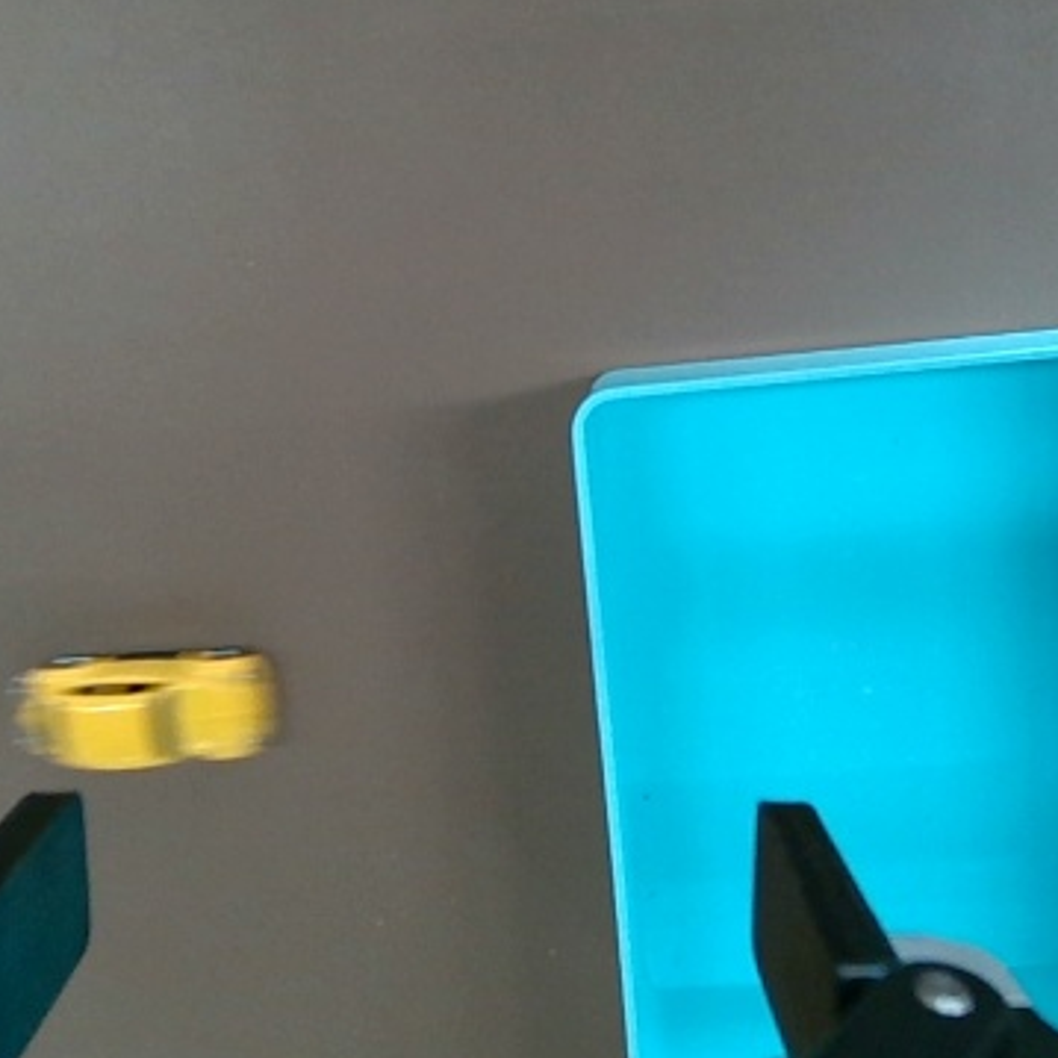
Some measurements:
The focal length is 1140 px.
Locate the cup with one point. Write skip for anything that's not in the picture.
skip
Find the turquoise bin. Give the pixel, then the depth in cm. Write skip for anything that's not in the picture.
(x=926, y=676), 50.4 centimeters
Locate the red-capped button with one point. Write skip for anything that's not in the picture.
skip
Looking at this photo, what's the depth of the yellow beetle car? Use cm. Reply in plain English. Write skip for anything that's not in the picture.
Roughly 49.9 centimeters from the viewpoint.
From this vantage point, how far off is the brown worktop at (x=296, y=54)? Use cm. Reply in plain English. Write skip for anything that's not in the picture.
46.5 centimeters, roughly.
